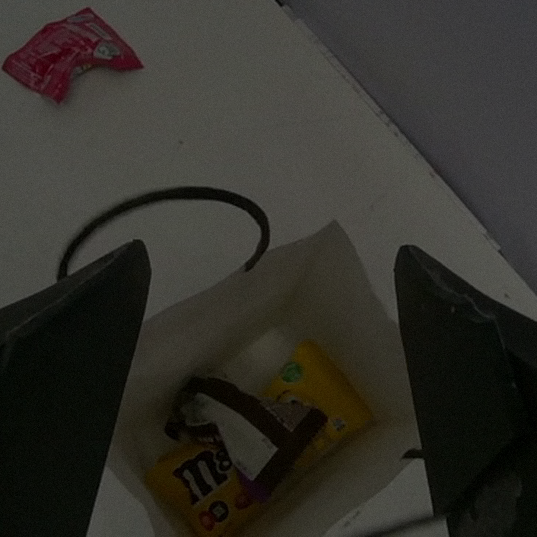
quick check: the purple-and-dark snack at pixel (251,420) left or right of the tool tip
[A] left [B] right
[A]

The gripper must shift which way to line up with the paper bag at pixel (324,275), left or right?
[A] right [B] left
[A]

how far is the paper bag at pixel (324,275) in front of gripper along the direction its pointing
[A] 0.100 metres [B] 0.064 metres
[B]

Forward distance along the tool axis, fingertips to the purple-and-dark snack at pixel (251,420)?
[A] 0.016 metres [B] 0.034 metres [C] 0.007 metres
[B]

